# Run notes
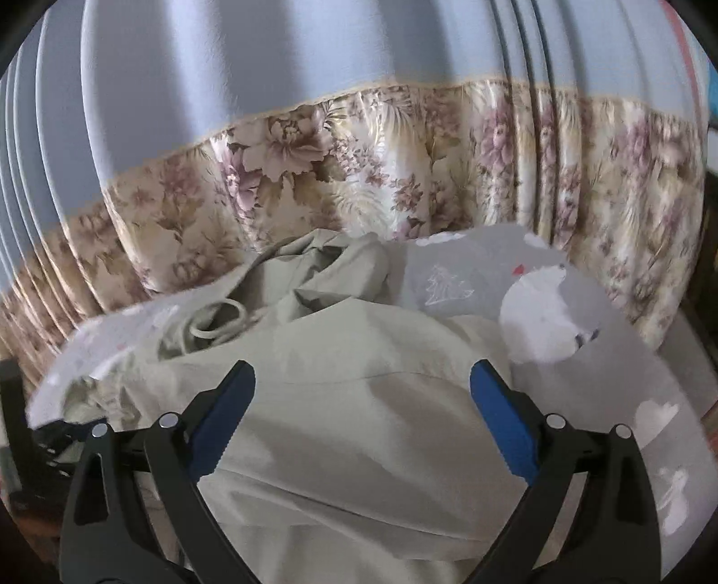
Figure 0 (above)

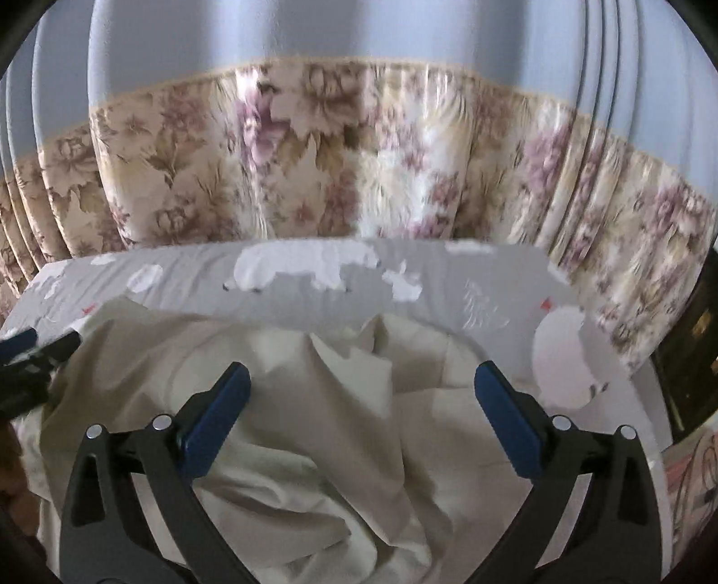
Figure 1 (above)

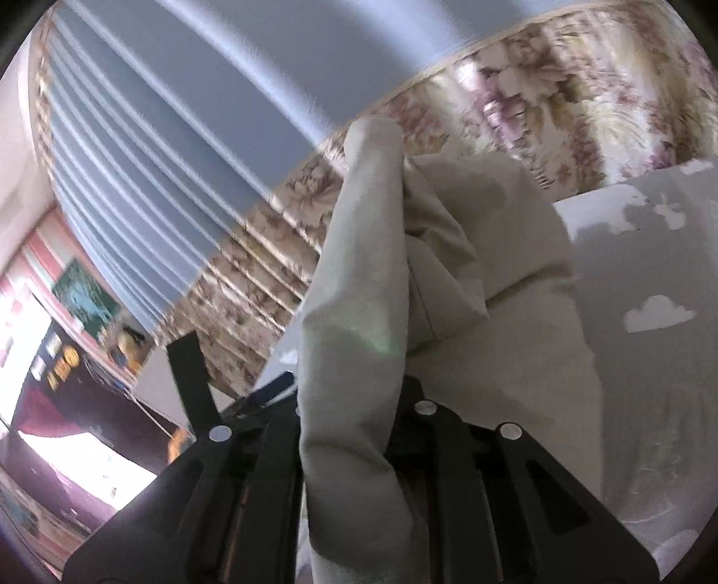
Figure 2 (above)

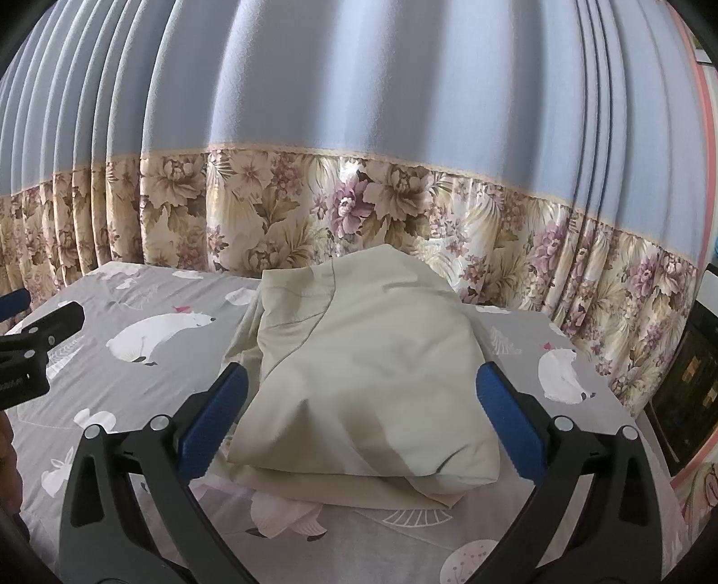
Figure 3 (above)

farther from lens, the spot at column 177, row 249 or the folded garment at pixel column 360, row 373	The spot at column 177, row 249
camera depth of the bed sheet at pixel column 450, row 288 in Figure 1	11.9 inches
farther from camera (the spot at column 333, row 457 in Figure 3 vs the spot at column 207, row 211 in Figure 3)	The spot at column 207, row 211 in Figure 3
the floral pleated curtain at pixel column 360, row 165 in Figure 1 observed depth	17.0 inches
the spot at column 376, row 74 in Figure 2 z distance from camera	13.6 inches
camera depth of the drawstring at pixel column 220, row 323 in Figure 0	10.8 inches
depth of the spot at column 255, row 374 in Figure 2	62.5 inches
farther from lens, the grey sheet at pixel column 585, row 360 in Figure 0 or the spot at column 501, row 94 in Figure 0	The spot at column 501, row 94 in Figure 0
